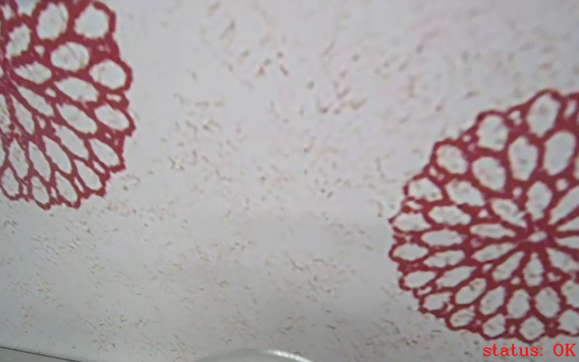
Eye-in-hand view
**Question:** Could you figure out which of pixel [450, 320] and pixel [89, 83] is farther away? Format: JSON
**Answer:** {"result": "pixel [450, 320]"}

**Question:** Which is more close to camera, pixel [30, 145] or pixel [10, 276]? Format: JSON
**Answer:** {"result": "pixel [30, 145]"}

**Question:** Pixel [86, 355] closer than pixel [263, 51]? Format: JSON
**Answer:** {"result": false}

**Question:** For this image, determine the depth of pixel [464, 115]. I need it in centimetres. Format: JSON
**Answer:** {"result_cm": 20.3}

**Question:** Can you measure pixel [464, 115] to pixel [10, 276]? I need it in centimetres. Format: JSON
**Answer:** {"result_cm": 42.1}

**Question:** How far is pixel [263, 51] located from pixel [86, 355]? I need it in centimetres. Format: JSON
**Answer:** {"result_cm": 35.9}

